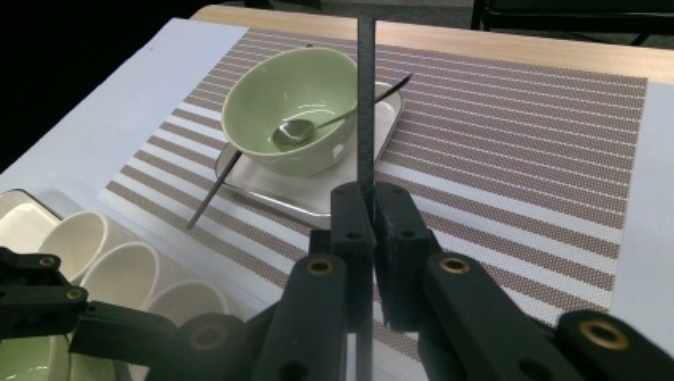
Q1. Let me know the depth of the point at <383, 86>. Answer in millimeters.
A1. 333 millimeters

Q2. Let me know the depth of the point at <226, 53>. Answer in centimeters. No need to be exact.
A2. 46 centimeters

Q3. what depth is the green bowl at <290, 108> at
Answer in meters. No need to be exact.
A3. 0.34 meters

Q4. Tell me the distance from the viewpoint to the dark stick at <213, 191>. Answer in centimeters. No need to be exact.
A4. 30 centimeters

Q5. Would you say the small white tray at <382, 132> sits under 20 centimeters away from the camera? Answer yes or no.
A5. No

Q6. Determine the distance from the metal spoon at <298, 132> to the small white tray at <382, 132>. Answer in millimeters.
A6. 77 millimeters

